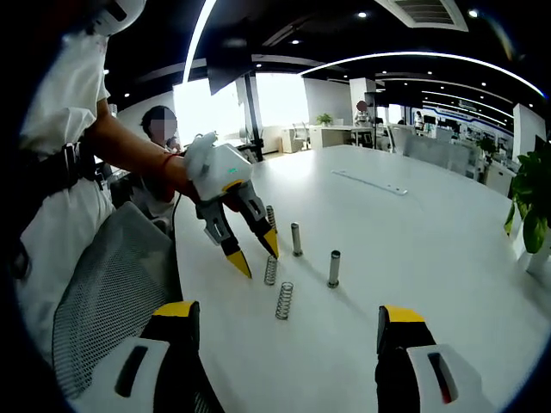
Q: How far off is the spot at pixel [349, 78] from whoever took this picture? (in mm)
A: The spot at pixel [349, 78] sits about 4231 mm away.
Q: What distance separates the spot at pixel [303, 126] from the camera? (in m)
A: Close to 4.094 m.
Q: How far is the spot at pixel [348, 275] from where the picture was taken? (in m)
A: It's roughly 0.248 m from the lens.
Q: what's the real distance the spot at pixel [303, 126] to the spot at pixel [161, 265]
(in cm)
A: 455.5 cm or so.
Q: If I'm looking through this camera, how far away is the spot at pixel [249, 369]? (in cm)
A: It's 14.6 cm away.
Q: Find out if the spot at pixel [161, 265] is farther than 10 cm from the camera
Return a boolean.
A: True
